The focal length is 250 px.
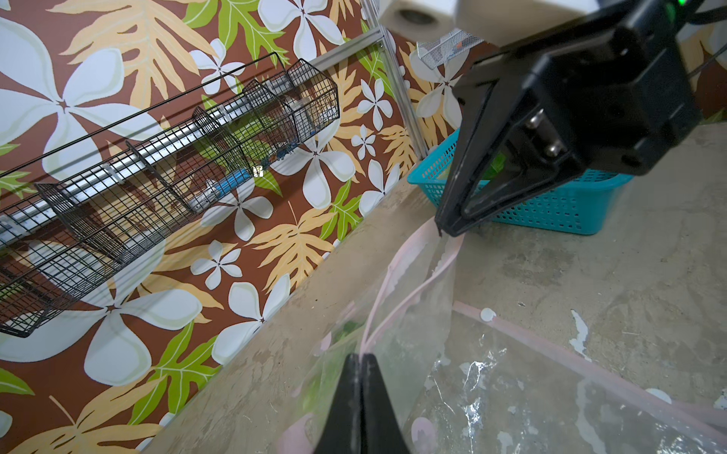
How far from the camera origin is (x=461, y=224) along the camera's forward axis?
15.3cm

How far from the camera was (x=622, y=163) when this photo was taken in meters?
0.124

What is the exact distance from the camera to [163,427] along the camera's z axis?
1.668 ft

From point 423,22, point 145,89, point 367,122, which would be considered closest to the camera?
point 423,22

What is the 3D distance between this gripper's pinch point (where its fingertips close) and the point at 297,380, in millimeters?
390

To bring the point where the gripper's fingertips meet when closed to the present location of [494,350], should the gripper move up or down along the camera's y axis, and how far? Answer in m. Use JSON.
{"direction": "down", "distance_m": 0.096}

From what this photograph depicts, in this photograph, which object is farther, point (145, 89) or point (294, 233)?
point (294, 233)

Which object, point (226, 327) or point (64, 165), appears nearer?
point (64, 165)

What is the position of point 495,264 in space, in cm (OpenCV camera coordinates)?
(21.6, 6.0, 41.1)

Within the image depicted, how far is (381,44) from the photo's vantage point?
30.61 inches

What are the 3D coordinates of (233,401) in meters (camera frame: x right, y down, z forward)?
(-0.225, 0.293, 0.447)

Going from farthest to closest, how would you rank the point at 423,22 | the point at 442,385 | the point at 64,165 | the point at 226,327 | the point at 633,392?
the point at 226,327, the point at 64,165, the point at 442,385, the point at 633,392, the point at 423,22

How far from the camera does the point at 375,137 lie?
2.657 ft

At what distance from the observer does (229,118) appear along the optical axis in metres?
0.513

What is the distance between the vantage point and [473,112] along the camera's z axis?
0.149m

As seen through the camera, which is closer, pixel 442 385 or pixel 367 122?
pixel 442 385

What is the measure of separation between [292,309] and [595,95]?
578 millimetres

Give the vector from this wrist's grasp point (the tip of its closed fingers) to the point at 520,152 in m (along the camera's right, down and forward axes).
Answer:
(0.095, -0.091, 0.058)

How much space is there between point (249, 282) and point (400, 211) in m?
0.410

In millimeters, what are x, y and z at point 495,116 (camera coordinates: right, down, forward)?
(70, -53, 133)

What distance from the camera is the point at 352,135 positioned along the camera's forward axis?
75.3cm

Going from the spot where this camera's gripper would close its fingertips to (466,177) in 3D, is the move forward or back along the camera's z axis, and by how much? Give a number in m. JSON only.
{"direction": "forward", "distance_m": 0.046}

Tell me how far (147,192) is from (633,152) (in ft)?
2.046

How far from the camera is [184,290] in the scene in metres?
0.517

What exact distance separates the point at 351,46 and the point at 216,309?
27.84 inches

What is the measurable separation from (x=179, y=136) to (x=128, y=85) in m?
0.104

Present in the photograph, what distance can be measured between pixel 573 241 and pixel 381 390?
1.421ft
